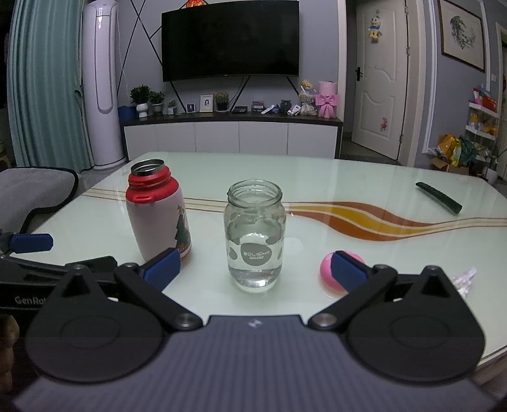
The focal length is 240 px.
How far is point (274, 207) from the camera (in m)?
0.229
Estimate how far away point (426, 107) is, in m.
1.619
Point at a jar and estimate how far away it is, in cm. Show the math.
Pixel: (254, 236)
Edges: (224, 234), (284, 238)
Span in pixels = √((284 - 224)² + (238 - 234)²) = 60 px
Real span ≈ 6.3 cm
Distance = focal length × real span / span in pixels = 240 × 6.3 / 60 = 25.2 cm
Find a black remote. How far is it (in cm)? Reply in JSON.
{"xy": [439, 197], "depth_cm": 44.3}
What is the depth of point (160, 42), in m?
1.736
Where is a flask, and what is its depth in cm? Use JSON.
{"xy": [157, 211], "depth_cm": 25.3}
